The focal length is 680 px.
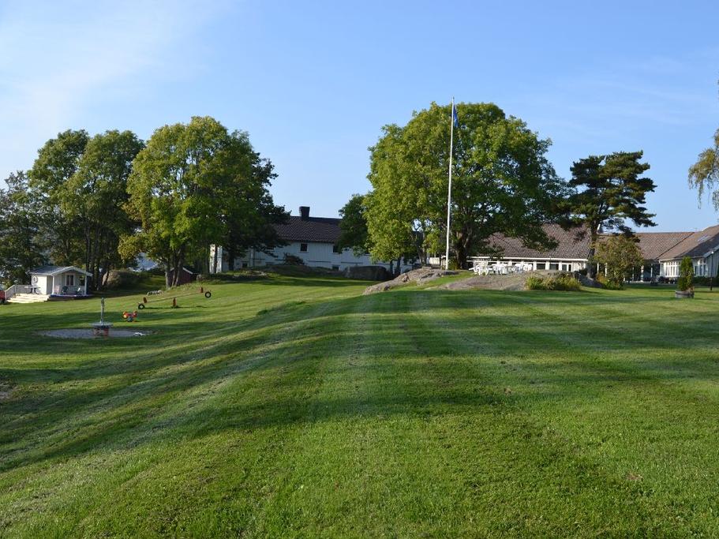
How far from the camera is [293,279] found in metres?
57.4

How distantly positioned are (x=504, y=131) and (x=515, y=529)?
4268 cm

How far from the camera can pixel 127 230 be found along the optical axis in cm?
6240

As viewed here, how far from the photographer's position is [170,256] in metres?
58.9

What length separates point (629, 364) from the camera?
393 inches

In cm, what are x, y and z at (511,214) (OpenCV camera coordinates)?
(1007, -367, 4518)

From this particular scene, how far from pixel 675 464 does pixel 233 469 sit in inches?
151

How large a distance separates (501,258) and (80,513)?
5319 centimetres

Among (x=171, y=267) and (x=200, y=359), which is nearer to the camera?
(x=200, y=359)

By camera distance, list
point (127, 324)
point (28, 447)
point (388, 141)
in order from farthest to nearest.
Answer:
point (388, 141) > point (127, 324) > point (28, 447)

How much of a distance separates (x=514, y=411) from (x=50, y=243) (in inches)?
2749

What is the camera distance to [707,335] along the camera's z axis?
1311 cm

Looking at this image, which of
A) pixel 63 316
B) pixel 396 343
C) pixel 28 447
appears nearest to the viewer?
pixel 28 447

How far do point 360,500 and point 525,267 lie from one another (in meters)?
35.8

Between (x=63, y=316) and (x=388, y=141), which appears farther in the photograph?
(x=388, y=141)

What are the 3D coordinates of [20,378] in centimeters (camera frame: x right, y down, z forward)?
(-692, 223, 1400)

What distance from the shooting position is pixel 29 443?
8.77m

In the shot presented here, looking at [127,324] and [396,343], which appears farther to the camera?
[127,324]

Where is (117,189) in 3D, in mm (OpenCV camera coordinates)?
(-21666, -7155, 61374)

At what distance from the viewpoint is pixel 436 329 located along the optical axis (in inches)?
587

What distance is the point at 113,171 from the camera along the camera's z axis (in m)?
62.2

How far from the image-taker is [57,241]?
69809mm

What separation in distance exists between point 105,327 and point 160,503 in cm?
1926
